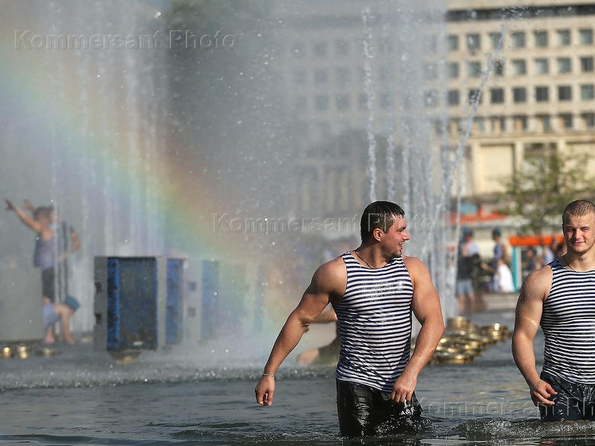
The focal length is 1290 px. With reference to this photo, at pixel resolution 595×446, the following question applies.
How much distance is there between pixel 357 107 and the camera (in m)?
47.1

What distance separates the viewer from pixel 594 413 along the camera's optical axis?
6.47m

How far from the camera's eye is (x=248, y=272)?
17.0 m

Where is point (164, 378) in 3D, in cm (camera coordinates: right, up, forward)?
(-123, -145, 1200)

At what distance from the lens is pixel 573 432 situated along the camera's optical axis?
6565 millimetres

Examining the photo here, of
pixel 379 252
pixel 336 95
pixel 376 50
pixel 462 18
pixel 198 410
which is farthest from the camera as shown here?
pixel 462 18

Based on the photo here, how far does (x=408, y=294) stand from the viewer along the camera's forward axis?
634 cm

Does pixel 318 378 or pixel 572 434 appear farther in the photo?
pixel 318 378

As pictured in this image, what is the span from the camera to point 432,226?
20.6 m

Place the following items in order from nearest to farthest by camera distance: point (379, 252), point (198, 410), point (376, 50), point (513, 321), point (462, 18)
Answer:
point (379, 252), point (198, 410), point (513, 321), point (376, 50), point (462, 18)

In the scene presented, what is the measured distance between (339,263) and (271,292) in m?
11.3

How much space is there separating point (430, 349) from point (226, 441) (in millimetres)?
1751

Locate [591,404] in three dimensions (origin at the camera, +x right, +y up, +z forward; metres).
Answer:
(1.48, -0.91, 6.44)

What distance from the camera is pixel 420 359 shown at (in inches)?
243

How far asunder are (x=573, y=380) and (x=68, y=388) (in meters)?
6.10

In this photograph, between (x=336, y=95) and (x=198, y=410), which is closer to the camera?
(x=198, y=410)

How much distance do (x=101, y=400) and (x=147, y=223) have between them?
18.2 m

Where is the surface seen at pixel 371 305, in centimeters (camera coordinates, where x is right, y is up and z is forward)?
(36, -40, 629)

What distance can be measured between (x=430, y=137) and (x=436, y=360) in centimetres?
1076

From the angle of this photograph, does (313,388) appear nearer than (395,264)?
No

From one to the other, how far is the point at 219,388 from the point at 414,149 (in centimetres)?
1209

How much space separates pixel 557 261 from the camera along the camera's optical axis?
6532 millimetres

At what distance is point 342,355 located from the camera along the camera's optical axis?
21.1 ft
